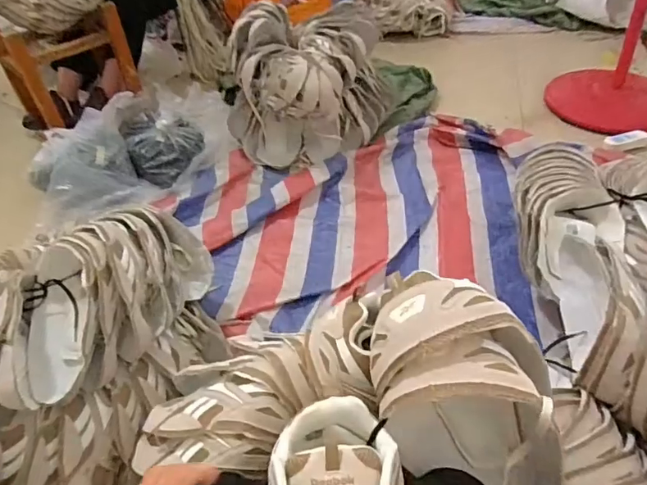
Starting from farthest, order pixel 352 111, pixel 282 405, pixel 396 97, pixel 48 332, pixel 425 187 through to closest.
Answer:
pixel 396 97 → pixel 352 111 → pixel 425 187 → pixel 48 332 → pixel 282 405

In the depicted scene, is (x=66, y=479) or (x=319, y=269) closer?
(x=66, y=479)

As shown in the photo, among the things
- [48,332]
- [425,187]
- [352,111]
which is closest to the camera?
[48,332]

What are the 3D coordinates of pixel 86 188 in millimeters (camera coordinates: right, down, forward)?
(-578, -131, 1153)

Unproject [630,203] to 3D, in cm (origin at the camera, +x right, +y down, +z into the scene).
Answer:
(58.9, -7.5, 90.5)

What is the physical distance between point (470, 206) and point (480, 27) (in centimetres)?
109.4

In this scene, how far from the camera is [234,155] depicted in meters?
1.358

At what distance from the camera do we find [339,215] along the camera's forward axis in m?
1.168

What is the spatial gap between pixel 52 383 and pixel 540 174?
0.961 metres

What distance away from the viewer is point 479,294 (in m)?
0.446

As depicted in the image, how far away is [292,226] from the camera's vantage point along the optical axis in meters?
1.153

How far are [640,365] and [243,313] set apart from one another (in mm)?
679

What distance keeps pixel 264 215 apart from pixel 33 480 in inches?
27.23

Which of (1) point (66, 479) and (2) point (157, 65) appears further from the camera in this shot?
(2) point (157, 65)

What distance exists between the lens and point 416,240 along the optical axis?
108.6cm

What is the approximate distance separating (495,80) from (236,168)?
91.0 cm

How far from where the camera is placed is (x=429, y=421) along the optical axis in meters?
0.503

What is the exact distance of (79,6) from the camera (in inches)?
50.18

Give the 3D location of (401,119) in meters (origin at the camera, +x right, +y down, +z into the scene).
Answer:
(0.227, -0.359, 1.375)

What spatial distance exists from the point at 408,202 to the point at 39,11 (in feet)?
3.679

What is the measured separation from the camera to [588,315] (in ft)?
2.422

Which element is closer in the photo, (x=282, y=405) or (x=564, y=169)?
(x=282, y=405)

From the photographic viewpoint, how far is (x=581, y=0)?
1741 millimetres
